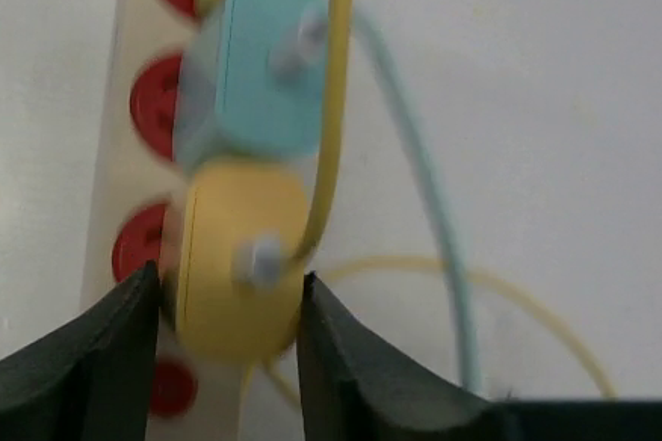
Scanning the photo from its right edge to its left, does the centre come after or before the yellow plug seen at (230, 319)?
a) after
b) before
b)
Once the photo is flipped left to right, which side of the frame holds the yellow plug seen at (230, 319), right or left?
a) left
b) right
b)
